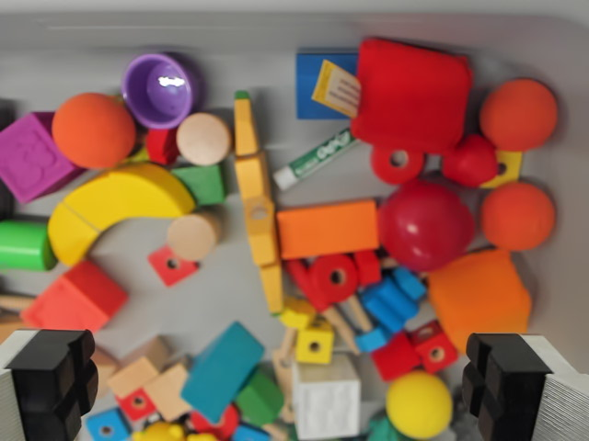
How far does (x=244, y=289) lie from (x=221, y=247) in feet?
0.157

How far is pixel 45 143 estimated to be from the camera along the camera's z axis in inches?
14.67

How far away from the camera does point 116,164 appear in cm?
40.2

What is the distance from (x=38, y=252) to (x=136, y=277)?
8.7 cm

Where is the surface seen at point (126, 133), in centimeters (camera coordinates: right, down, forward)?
(-13.9, -7.0, 37.0)

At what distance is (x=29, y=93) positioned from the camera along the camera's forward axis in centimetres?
41.3

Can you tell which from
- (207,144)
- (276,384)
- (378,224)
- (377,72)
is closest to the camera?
(377,72)

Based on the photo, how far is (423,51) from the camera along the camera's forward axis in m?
0.362

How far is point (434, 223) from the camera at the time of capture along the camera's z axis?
376 mm

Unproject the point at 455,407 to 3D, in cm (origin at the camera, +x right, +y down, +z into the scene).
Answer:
(15.6, 19.0, 48.0)

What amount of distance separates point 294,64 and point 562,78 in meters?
0.217

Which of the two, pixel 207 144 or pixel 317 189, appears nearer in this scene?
pixel 207 144

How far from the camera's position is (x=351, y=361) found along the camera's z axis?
1.552ft

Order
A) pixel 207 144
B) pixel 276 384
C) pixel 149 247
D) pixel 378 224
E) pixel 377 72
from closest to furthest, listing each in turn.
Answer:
pixel 377 72, pixel 207 144, pixel 378 224, pixel 149 247, pixel 276 384

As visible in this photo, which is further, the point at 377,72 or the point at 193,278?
the point at 193,278

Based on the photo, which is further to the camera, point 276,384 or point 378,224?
point 276,384

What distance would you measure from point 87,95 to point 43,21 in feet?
0.197

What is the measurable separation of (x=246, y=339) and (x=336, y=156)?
19.9 cm

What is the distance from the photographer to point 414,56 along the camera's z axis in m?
0.357

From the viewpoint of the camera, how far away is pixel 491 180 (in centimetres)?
43.2

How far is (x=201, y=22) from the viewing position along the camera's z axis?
1.030 feet

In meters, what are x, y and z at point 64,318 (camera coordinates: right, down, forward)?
(-0.201, 0.082, 0.398)

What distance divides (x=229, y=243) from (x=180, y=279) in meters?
0.058
